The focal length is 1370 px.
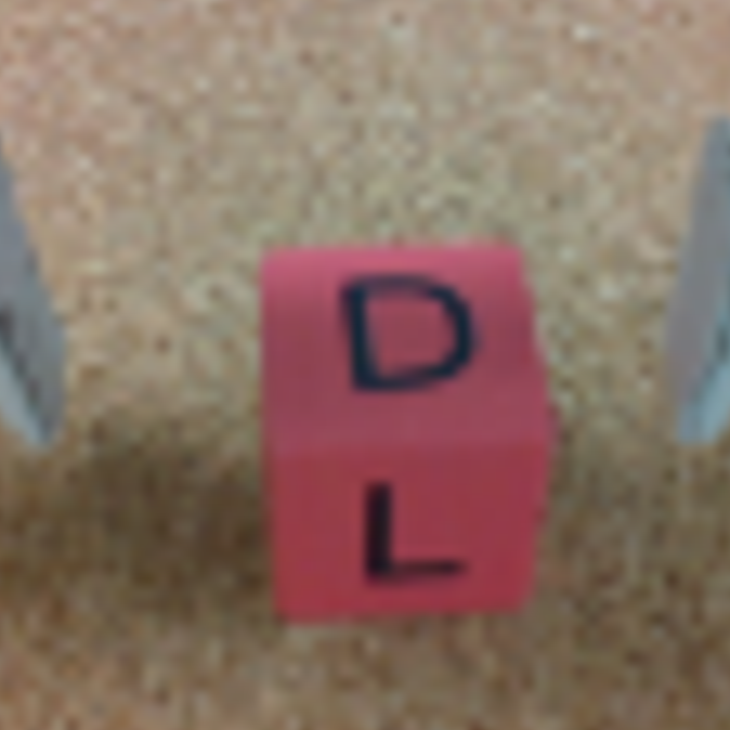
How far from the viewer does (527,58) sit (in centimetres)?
25.0

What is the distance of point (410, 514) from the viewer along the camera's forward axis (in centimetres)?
15.4

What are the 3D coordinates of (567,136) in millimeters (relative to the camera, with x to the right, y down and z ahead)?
(35, -39, 235)

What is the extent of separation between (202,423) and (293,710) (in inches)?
1.84

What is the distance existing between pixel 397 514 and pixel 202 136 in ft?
0.343

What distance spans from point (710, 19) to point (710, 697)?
0.143m

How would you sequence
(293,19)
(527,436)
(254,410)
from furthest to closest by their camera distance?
1. (293,19)
2. (254,410)
3. (527,436)

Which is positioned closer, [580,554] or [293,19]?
[580,554]

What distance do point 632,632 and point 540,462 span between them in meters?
0.036

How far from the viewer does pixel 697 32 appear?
255 millimetres

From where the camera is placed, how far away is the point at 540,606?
0.174 meters

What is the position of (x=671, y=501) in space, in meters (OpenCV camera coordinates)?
(0.041, 0.019, 0.185)

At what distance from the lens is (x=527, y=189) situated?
226 mm

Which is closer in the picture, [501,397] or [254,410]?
[501,397]

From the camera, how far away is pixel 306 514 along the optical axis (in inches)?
6.00

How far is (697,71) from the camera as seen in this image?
0.811 feet

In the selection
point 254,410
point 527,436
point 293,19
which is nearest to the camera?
point 527,436

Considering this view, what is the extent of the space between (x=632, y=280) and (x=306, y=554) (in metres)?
0.079

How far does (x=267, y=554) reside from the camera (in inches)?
7.08

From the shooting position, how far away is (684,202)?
0.224 m

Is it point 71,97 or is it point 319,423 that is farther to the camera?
point 71,97

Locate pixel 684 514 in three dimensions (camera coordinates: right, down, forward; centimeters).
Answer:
(4.3, 2.0, 18.3)
